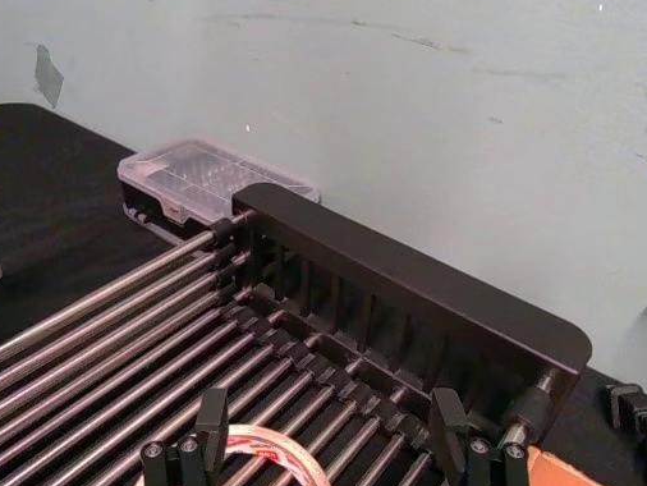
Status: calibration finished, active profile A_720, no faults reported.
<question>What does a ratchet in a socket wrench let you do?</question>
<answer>It lets you keep turning a fastener in one direction by swinging the handle back and forth without lifting the tool off.</answer>
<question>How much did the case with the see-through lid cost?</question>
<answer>The photo gives no way to tell what the case cost.</answer>
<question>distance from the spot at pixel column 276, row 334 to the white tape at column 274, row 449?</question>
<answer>89mm.</answer>
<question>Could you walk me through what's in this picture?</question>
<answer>A black rack with a row of shiny metal rods sits on a dark surface next to a pale, scuffed wall. Behind it is a plastic case with a clear lid, and a ring-shaped roll with red printing is near the dark gripper fingers at the bottom. A bit of something orange shows in the lower right.</answer>
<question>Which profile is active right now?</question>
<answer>The active profile is A_720.</answer>
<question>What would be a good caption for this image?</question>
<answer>A gripper's view of a metal-rod rack beside a pale wall.</answer>
